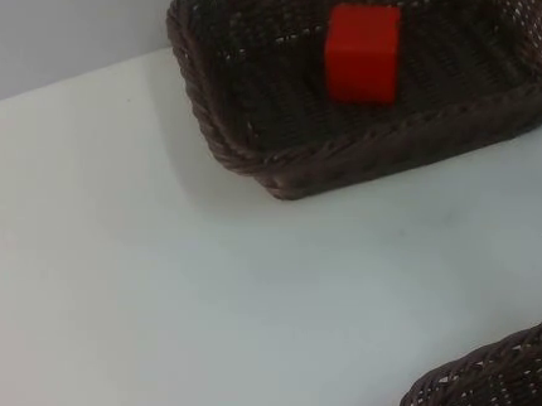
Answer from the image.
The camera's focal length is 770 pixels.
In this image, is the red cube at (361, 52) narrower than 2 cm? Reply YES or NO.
NO.
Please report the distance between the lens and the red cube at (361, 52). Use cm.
53.9
